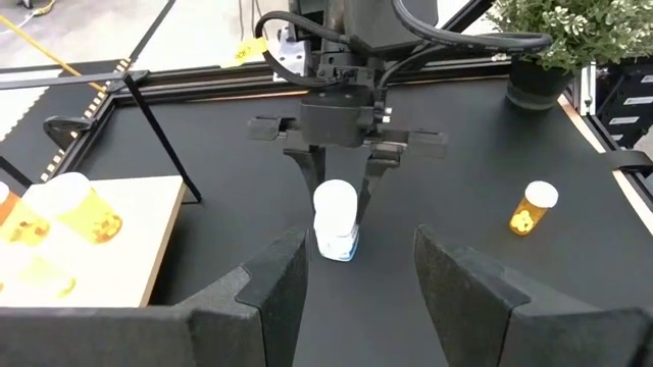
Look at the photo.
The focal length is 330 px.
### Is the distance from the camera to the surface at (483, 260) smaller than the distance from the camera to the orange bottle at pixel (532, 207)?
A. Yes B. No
A

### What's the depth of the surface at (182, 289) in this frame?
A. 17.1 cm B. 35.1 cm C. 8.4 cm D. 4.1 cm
B

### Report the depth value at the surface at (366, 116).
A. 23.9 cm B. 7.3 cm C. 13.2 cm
A

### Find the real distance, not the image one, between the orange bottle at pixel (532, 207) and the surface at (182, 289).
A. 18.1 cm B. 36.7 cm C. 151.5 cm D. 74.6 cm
B

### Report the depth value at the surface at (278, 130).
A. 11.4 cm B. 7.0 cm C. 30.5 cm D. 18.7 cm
C

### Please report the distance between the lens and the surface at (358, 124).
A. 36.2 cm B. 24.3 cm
B

